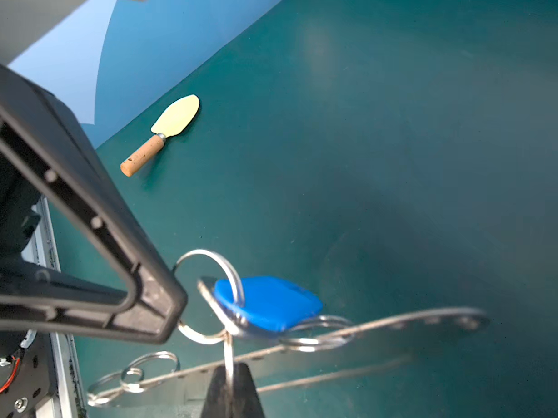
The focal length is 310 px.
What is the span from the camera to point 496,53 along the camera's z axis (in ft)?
1.338

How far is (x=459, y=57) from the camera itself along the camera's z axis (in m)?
0.420

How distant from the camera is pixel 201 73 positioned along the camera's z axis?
0.586 m

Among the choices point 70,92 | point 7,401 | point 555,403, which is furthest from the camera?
point 70,92

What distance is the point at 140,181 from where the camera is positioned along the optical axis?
1.487 ft

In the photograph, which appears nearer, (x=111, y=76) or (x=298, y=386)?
(x=298, y=386)

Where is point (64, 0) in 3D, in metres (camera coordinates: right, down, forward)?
(-0.063, -0.057, 0.079)

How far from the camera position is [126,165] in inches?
16.69

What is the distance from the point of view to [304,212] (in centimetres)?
35.1

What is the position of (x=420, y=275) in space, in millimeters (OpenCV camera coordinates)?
(118, 53, 289)

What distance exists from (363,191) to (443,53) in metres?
0.223

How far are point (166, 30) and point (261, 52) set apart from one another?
19.1 centimetres

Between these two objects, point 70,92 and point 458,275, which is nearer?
point 458,275

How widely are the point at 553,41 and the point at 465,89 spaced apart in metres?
0.105

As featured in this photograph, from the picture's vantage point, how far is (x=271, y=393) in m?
0.262

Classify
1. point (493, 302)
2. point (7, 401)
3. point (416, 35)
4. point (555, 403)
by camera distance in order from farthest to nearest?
point (416, 35) → point (7, 401) → point (493, 302) → point (555, 403)

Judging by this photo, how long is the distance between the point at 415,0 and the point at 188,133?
403 millimetres

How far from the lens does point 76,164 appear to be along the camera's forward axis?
6.8 centimetres

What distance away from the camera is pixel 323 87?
1.509ft

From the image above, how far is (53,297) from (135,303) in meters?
0.019

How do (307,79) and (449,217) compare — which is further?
(307,79)

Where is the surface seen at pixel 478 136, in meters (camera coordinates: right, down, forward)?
(0.199, -0.069, 0.351)

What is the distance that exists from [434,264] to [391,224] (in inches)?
1.94
